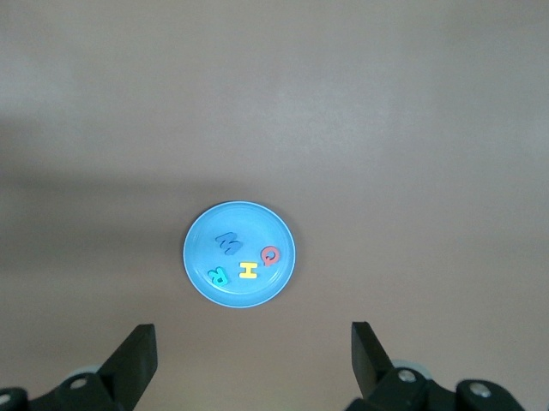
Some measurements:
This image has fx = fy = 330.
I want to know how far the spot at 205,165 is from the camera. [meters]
0.581 m
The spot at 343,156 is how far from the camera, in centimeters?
59.2 cm
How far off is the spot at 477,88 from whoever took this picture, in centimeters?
58.5 cm
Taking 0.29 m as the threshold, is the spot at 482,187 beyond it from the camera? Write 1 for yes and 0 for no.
1
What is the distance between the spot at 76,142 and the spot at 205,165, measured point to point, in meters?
0.221 m
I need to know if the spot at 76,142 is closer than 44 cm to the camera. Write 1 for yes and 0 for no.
0
